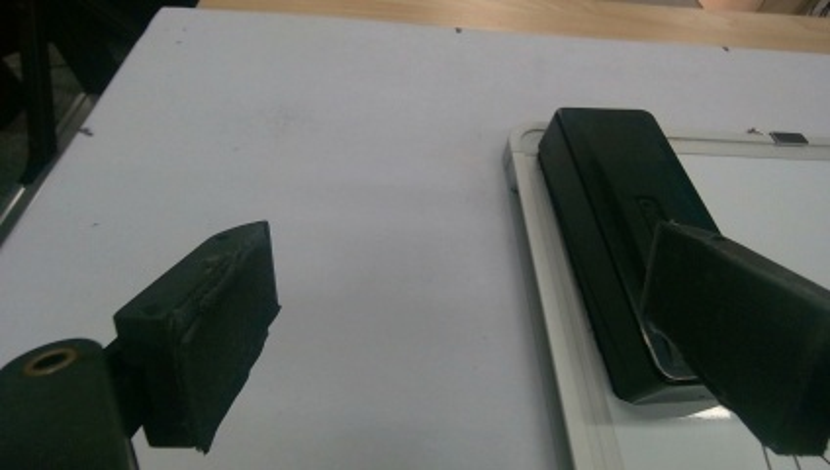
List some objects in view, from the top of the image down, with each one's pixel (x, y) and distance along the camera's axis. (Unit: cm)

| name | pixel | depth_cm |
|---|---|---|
| black whiteboard eraser | [611, 177] | 17.5 |
| whiteboard | [768, 198] | 21.6 |

